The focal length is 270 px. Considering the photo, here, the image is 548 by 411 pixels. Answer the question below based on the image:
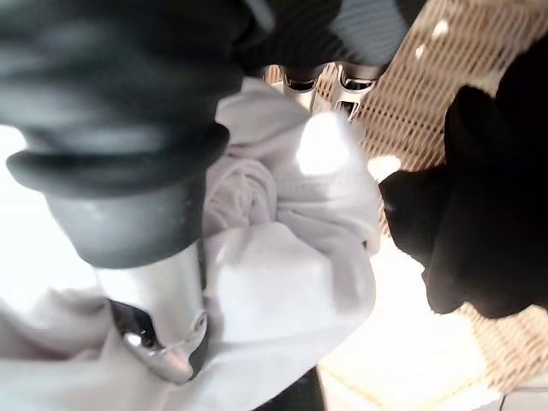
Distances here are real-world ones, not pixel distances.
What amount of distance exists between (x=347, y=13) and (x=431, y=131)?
0.215 m

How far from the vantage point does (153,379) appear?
78mm

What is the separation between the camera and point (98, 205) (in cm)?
5.9

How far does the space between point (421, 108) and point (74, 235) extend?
274 millimetres

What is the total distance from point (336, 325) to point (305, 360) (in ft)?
0.058

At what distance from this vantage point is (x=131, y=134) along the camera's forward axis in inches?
2.04

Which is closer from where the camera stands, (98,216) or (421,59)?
(98,216)

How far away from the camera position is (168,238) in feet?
0.228

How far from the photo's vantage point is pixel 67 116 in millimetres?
47

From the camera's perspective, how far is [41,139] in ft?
0.166

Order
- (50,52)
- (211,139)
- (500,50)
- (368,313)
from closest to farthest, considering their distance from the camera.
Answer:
(50,52), (211,139), (368,313), (500,50)

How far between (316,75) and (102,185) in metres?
0.087

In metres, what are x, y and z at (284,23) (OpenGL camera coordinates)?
(0.006, 0.050, -0.070)

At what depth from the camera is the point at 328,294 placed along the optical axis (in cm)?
8.5

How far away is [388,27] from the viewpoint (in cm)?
7.6

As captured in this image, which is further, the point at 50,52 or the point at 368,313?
the point at 368,313

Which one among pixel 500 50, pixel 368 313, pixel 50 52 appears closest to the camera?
pixel 50 52

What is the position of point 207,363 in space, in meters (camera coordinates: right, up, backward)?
(-0.017, -0.046, -0.086)

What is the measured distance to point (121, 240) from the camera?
0.217 ft

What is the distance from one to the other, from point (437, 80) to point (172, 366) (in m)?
0.274

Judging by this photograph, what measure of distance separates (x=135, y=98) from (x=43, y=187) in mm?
26

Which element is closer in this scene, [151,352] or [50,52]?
[50,52]

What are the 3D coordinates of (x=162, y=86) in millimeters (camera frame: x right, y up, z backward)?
(-18, 24, -49)
